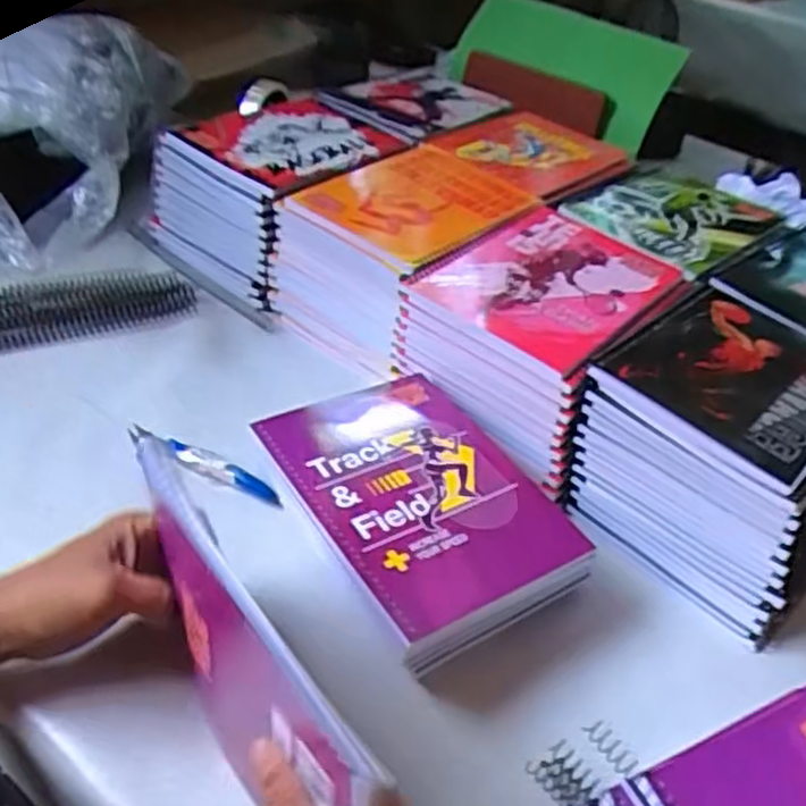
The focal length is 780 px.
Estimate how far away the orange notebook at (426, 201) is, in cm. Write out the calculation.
Endpoints: (283, 206), (539, 201)
True size ≈ 22.8 cm
Apparent size = √((539 − 283)² + (206 − 201)²) = 256 px
Depth = focal length × true size ÷ apparent size = 780 × 22.8 ÷ 256 = 69.5 cm
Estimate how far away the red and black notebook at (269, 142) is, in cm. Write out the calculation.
Endpoints: (160, 137), (407, 146)
True size ≈ 24.3 cm
Apparent size = √((407 − 160)² + (146 − 137)²) = 247 px
Depth = focal length × true size ÷ apparent size = 780 × 24.3 ÷ 247 = 76.7 cm
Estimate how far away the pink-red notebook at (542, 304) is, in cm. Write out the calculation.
Endpoints: (404, 288), (681, 274)
True size ≈ 21.9 cm
Apparent size = √((681 − 404)² + (288 − 274)²) = 277 px
Depth = focal length × true size ÷ apparent size = 780 × 21.9 ÷ 277 = 61.7 cm
